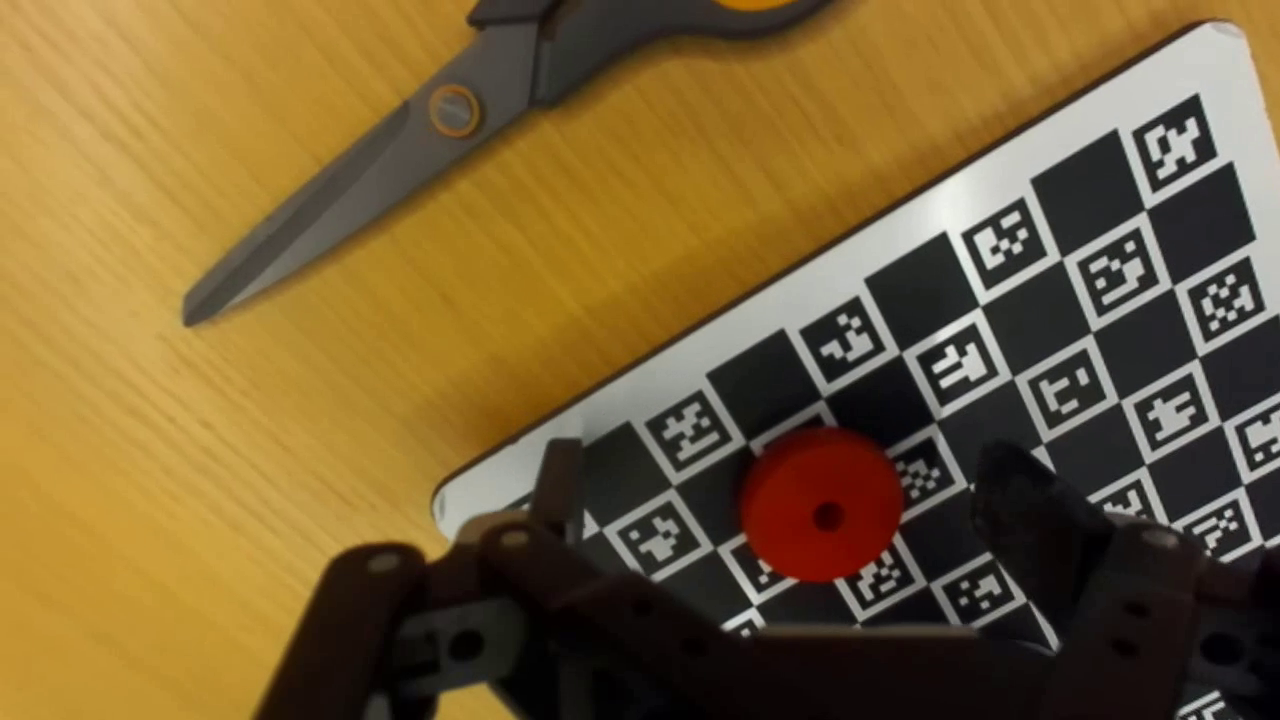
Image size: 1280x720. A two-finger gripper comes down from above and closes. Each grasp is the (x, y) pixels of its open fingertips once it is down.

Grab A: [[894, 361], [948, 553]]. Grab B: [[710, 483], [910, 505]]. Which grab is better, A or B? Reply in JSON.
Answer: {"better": "B", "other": "slips"}

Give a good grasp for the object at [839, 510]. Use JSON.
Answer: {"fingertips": [[704, 558], [925, 426]]}

